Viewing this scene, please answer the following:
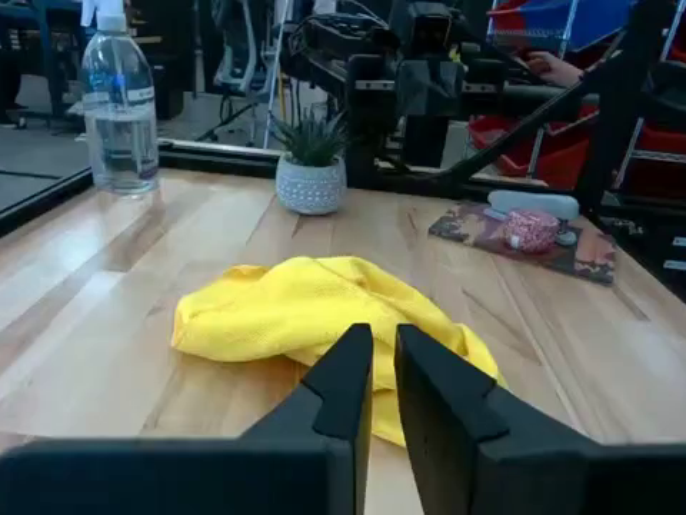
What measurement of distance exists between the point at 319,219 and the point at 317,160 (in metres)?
0.080

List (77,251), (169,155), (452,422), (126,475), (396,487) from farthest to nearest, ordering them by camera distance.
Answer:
(169,155), (77,251), (396,487), (452,422), (126,475)

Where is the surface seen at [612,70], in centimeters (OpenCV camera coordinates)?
(41.2, -28.5, 70.5)

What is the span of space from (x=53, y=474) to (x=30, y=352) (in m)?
0.376

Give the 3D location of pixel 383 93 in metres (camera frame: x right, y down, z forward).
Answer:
(0.047, -0.188, 0.533)

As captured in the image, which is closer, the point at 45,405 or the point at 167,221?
the point at 45,405

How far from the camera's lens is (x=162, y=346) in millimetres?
359

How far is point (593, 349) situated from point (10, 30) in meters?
4.230

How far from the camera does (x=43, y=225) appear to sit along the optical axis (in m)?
0.532

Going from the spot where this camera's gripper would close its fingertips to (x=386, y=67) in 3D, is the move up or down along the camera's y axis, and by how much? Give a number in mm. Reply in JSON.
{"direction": "up", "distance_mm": 236}

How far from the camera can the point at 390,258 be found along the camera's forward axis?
1.775 feet

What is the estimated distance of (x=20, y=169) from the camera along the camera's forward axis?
280.7 centimetres

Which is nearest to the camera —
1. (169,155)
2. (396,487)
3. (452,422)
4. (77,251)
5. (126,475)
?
(126,475)

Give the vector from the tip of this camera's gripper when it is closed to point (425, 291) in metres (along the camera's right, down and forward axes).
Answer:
(0.075, 0.015, 0.368)

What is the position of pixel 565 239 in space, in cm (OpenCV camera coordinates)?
(30.3, -2.4, 62.9)

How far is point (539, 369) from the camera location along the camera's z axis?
1.228ft

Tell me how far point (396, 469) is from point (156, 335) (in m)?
0.215

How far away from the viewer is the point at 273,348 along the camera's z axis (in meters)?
0.322

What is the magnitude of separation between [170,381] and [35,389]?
88 millimetres

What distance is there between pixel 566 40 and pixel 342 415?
7.784 ft

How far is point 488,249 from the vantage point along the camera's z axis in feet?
1.938

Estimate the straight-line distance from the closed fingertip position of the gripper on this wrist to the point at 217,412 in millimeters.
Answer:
234

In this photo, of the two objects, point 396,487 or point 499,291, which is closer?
point 396,487

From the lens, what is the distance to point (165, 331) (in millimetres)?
378

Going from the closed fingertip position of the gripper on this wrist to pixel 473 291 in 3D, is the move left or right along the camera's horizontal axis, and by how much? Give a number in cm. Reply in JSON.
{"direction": "right", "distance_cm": 12.8}

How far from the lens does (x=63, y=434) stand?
28.2 cm

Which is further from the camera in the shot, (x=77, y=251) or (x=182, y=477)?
(x=77, y=251)
